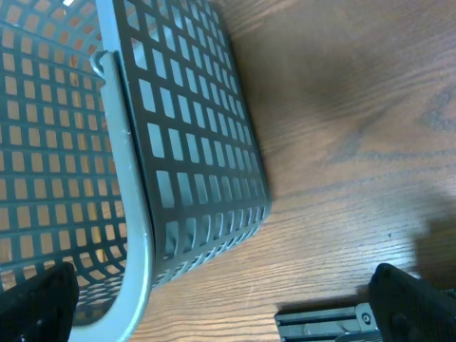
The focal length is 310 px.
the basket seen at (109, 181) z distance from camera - 16.9 in.
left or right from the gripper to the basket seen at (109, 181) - Left.
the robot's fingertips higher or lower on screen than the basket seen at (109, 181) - Lower.
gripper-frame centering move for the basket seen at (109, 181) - Left 6.1 in; down 5.1 in.
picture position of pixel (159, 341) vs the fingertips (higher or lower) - Lower.
